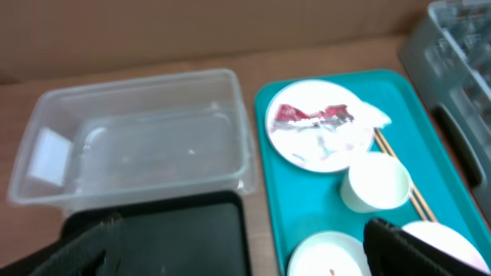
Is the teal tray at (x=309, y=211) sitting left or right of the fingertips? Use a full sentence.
In the photo, the teal tray at (x=309, y=211) is found to the right of the gripper.
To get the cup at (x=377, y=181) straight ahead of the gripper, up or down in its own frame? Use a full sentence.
For pointing at the cup at (x=377, y=181), the required vertical shift in the gripper's frame is down.
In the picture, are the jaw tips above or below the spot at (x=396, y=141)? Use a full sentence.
In the picture, the jaw tips are below the spot at (x=396, y=141).
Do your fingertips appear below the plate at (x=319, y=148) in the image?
Yes.
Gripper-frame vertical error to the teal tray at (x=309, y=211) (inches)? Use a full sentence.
For the arm to point straight at the teal tray at (x=309, y=211), its up/down shift in the gripper's frame is 8.1 inches down.
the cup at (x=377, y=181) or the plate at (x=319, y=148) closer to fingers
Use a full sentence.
In the comparison of the cup at (x=377, y=181) and the plate at (x=319, y=148), the gripper's nearest is the cup.
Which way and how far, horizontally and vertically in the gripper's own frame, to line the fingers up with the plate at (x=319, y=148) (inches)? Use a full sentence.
The alignment correction needed for the plate at (x=319, y=148) in the end effector's frame is 5.0 inches right and 5.3 inches down.
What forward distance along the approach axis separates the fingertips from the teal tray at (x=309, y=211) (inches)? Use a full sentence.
The remaining forward travel before the fingers are even with the teal tray at (x=309, y=211) is 9.2 inches.
